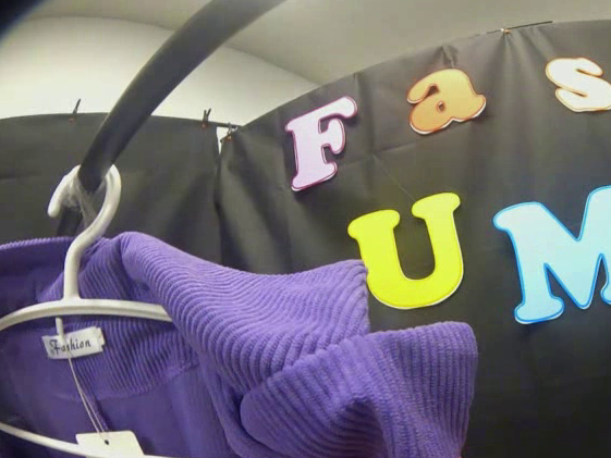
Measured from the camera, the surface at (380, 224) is 39.8 inches away.
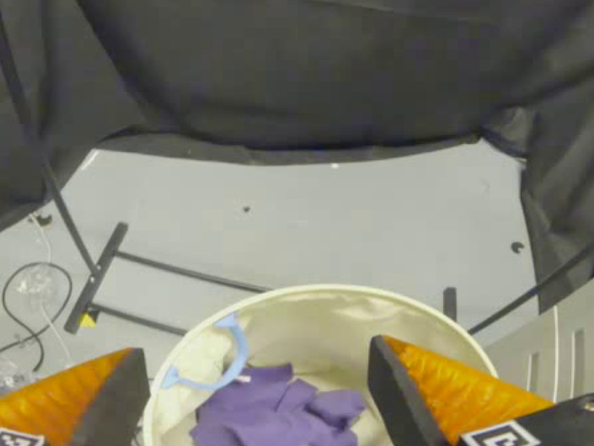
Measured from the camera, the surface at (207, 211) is 40.3 inches away.
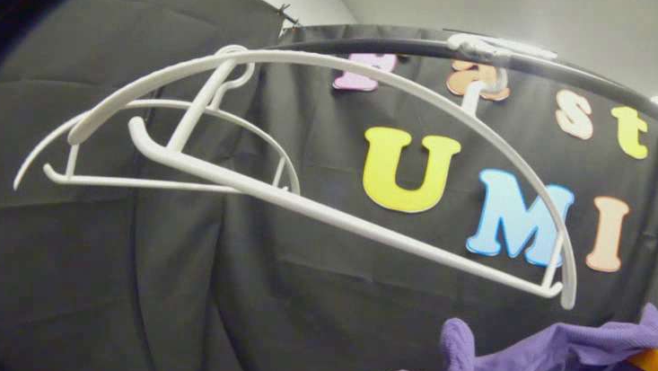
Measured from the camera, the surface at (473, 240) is 32.8 inches away.
